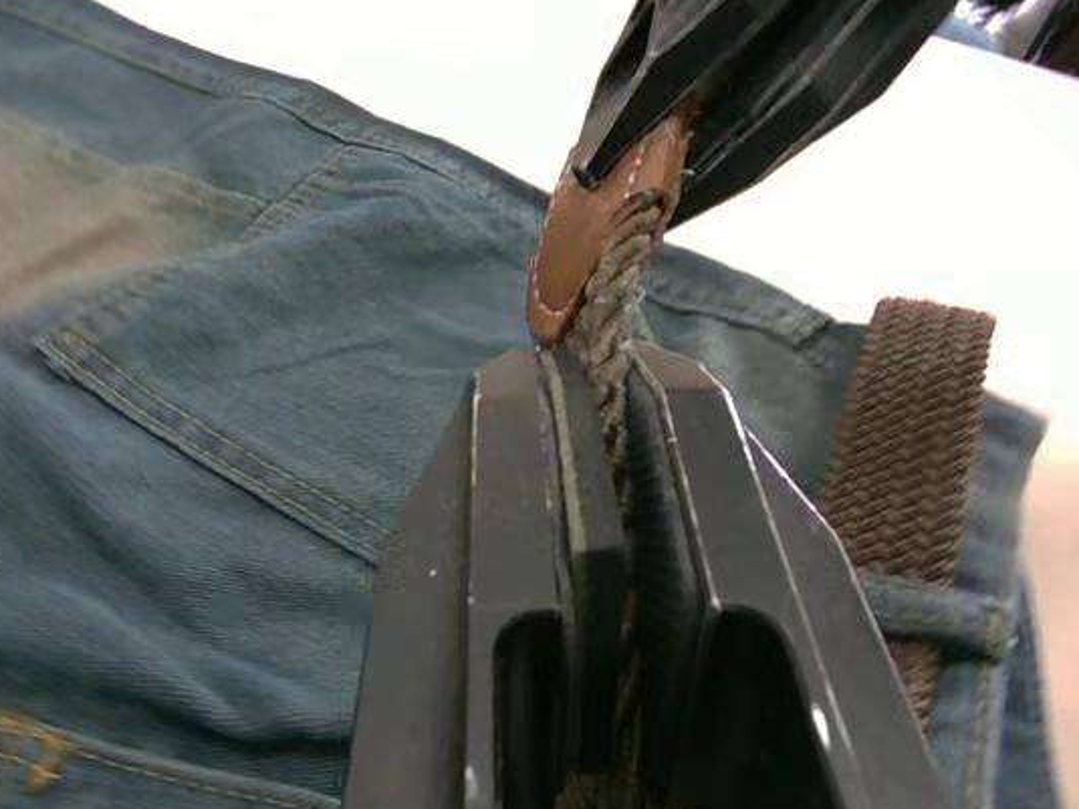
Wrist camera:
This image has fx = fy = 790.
### For the woven strap located at column 908, row 436, is its width over 9 centimeters? Write 1 for yes and 0 for no.
0

### Report the depth value at the woven strap located at column 908, row 436. Tell me briefly.
Roughly 22.1 centimeters.

